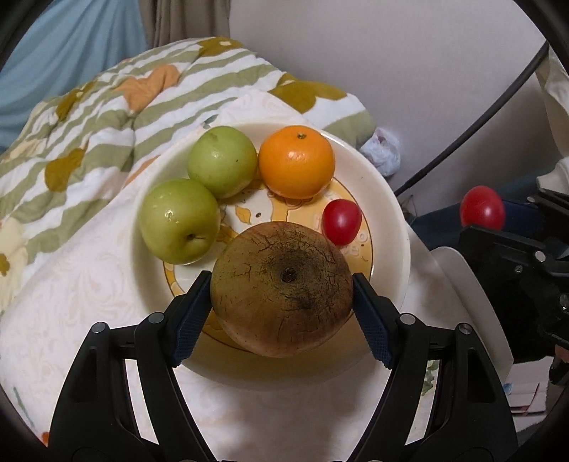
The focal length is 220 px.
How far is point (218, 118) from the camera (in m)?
0.215
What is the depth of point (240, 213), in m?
0.166
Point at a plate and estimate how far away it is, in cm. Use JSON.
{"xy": [380, 252], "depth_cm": 15.7}
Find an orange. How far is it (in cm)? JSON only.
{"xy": [297, 164], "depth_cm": 14.1}
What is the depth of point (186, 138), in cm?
20.5
